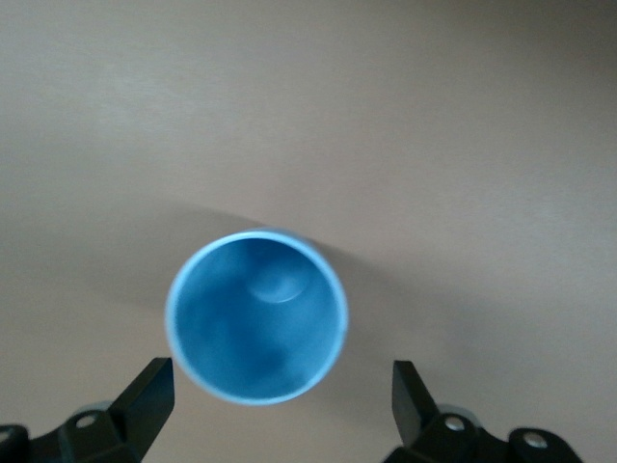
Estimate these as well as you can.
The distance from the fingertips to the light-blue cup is 8 cm.
